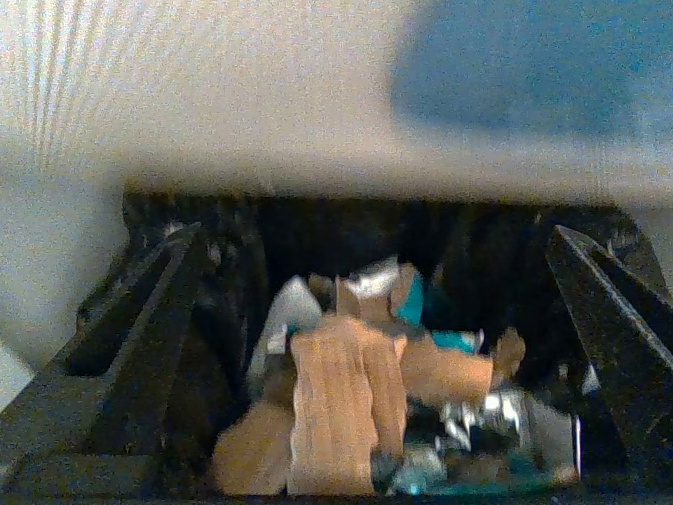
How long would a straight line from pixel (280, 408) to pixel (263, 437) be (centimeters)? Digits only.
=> 1.8
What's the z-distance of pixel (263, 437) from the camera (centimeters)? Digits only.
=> 24.9
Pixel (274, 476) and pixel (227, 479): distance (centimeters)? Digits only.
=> 2.5
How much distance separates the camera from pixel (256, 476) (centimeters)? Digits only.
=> 23.4
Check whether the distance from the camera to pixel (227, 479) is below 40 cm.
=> Yes
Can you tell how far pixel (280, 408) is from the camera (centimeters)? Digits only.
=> 26.1
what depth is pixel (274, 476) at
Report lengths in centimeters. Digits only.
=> 23.4
